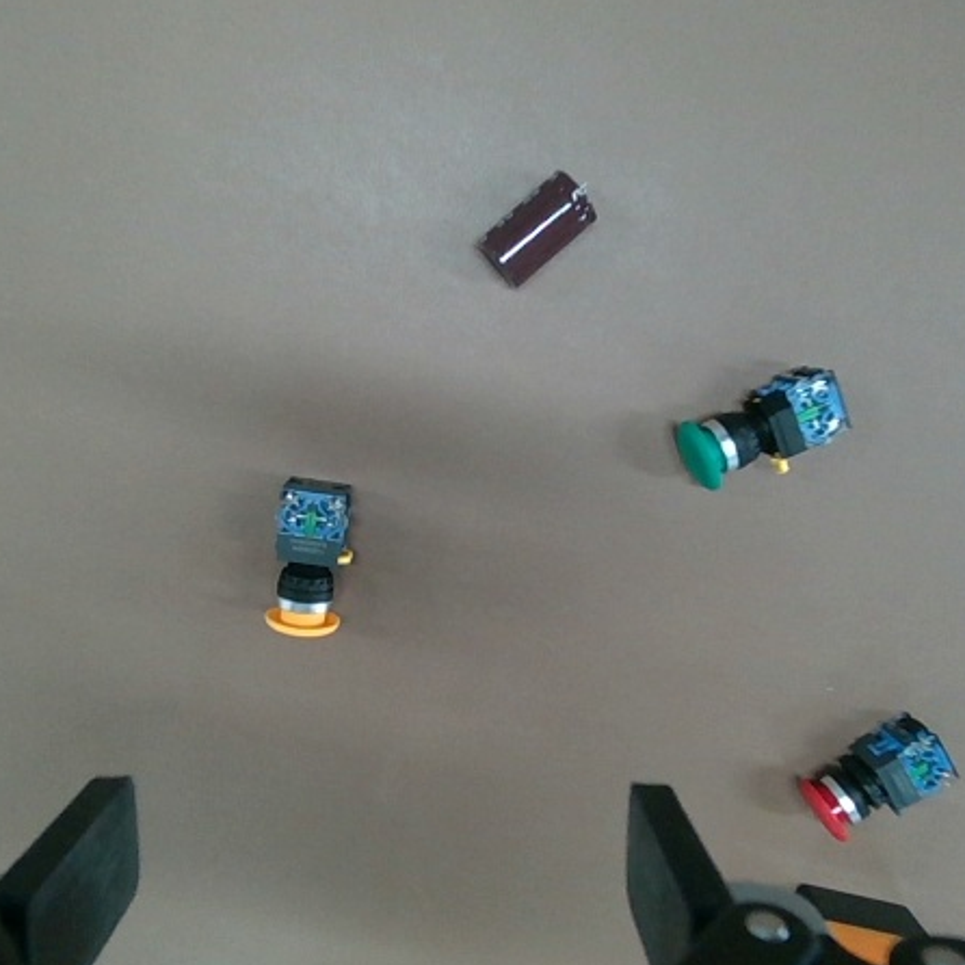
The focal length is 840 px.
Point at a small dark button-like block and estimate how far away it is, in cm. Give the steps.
Location: (557, 213)
Edges: (494, 267), (583, 189)
Span in the image = √((583 − 494)² + (267 − 189)²) = 118 px
Real span ≈ 5.5 cm
Depth = focal length × real span ÷ span in the image = 840 × 5.5 ÷ 118 = 39.2 cm
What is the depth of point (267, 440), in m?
0.440
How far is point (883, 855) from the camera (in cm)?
51.2
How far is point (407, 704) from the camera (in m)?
0.480
